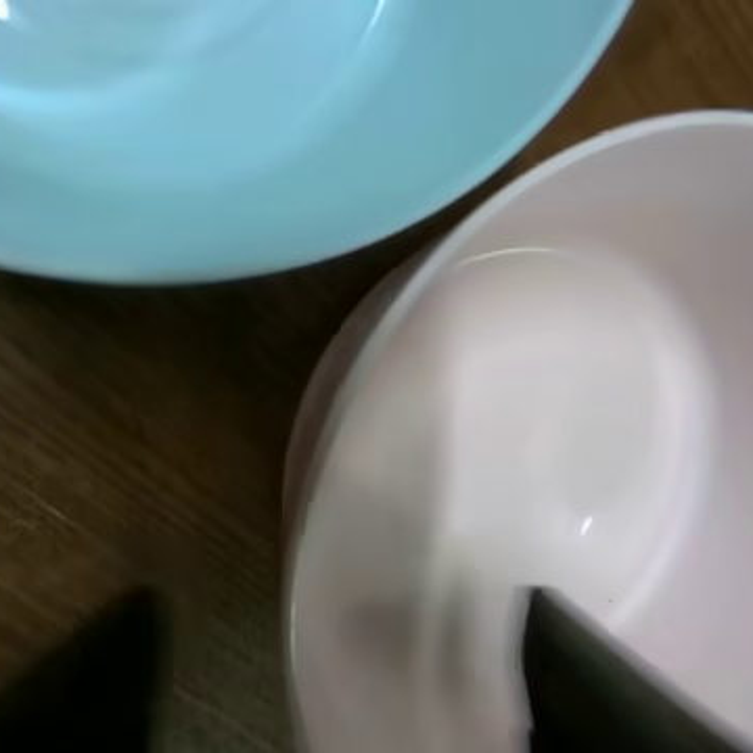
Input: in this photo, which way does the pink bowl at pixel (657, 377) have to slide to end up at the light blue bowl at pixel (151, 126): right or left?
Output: left
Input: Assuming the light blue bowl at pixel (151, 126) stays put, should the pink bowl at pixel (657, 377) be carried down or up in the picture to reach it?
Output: up
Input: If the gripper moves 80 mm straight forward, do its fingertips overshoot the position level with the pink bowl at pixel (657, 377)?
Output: yep
